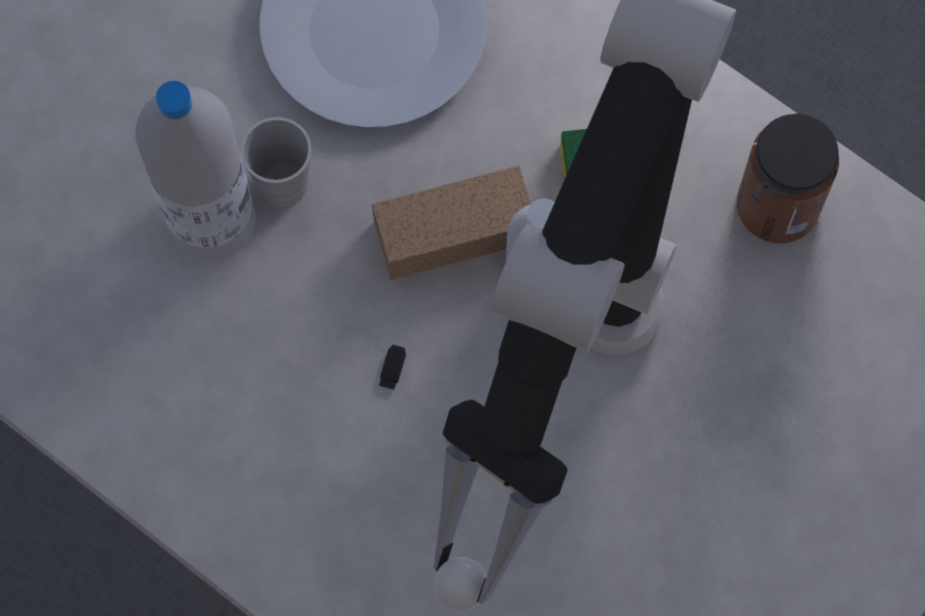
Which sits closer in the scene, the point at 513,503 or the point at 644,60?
the point at 644,60

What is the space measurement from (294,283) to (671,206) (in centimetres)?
38.5

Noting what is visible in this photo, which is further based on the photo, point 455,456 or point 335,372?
point 335,372

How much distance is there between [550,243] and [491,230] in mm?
583

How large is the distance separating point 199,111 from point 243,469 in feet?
1.245

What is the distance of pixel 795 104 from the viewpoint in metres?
3.076

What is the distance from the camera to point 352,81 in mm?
2319

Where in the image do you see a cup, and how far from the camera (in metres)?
(277, 159), 2.282 metres

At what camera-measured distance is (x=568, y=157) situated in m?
2.261

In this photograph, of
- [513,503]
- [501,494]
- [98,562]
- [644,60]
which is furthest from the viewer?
[98,562]

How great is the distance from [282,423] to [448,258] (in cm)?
23.0

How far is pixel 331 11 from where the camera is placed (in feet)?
7.689

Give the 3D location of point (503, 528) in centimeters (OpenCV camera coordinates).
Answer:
(3.2, 17.0, 175.2)

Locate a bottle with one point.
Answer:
(196,170)

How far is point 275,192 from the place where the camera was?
7.313 feet

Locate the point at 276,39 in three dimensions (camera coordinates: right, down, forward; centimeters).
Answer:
(-19.0, -27.4, 231.9)

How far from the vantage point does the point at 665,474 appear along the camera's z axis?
219.6 centimetres

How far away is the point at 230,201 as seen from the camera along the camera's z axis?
214.7 centimetres

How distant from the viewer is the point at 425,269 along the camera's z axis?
225.4cm
